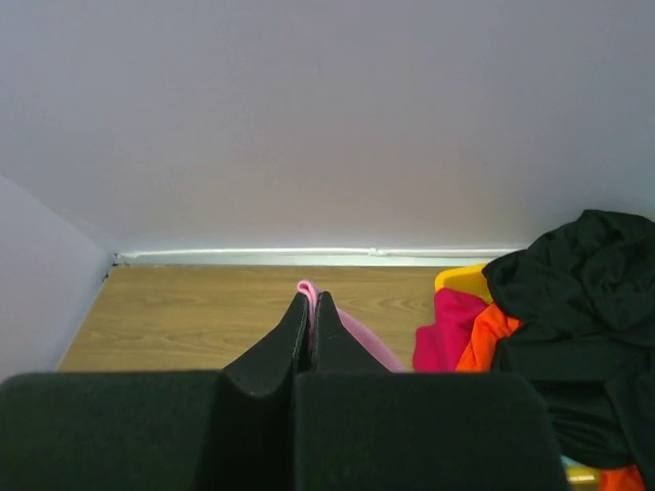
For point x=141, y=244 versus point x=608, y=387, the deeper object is point x=141, y=244.
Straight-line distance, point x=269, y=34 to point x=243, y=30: 27 mm.
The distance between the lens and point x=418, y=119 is 437 mm.
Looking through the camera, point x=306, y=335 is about 104 mm away.
